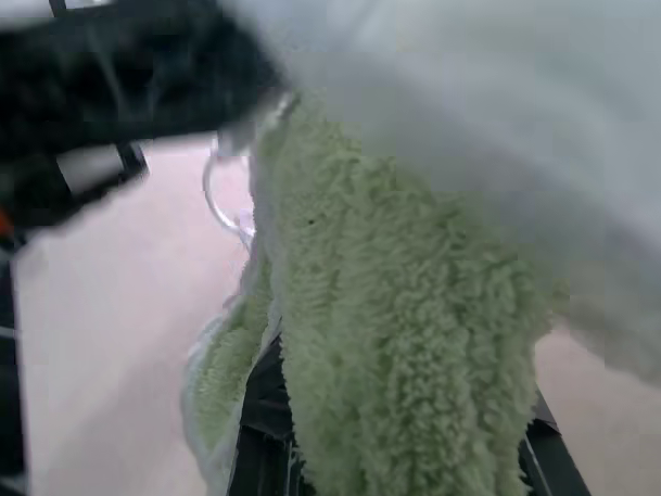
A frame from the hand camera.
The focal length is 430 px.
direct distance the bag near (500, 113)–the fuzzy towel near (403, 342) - 0.04 meters
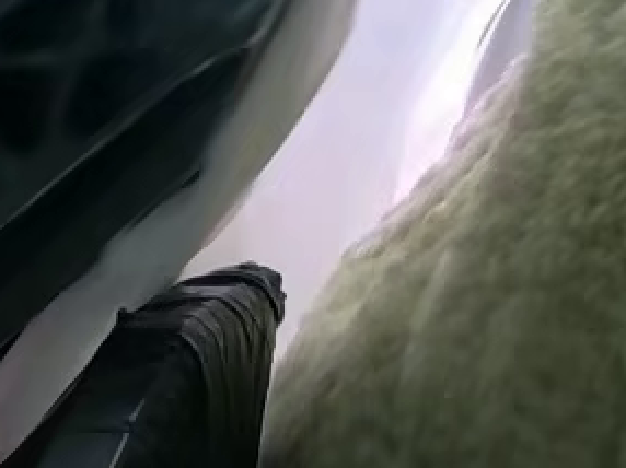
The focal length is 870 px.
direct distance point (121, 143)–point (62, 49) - 0.01 meters
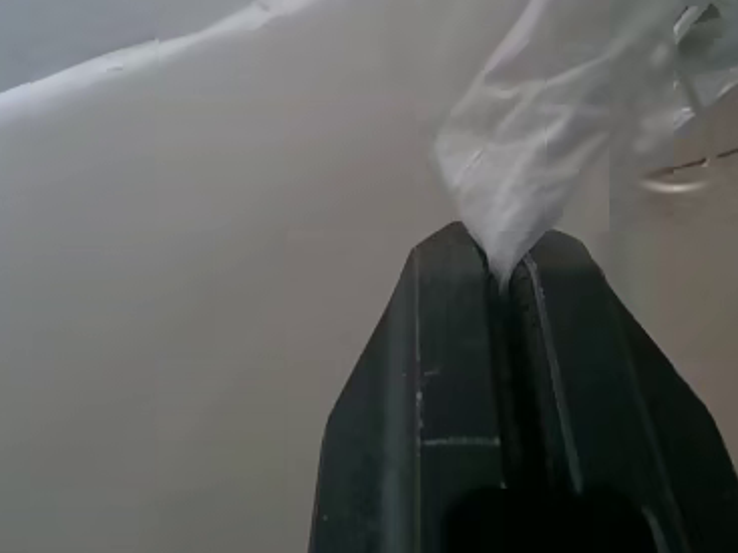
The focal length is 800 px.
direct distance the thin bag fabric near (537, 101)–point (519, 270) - 0.03 meters
